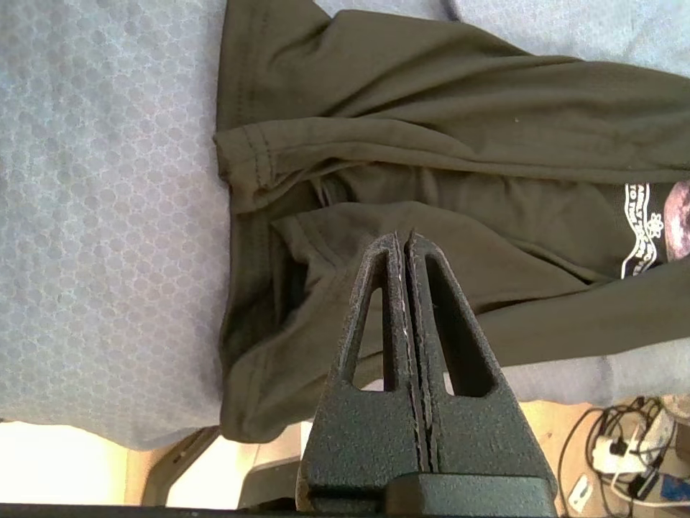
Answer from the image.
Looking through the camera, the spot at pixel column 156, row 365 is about 0.25 m away.
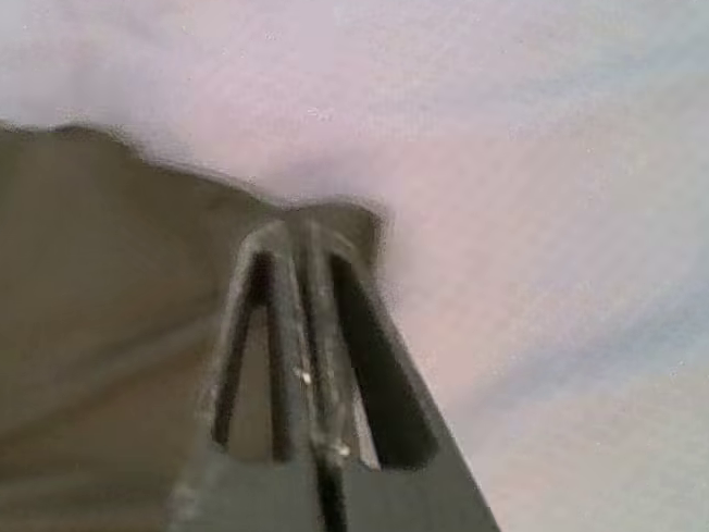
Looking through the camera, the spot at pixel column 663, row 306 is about 0.29 m away.
